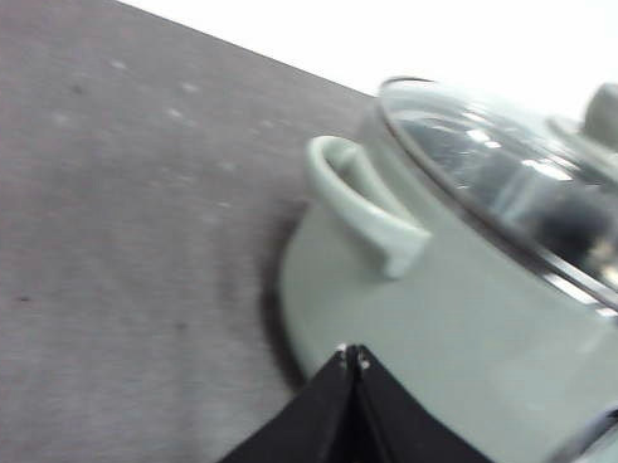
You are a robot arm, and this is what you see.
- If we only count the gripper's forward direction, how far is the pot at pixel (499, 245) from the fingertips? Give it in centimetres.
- Around 8.2 centimetres.
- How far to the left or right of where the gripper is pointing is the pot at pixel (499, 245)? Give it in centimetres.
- 5.4 centimetres to the right.
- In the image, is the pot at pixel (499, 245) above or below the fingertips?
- Above.
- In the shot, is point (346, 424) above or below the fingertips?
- Below.
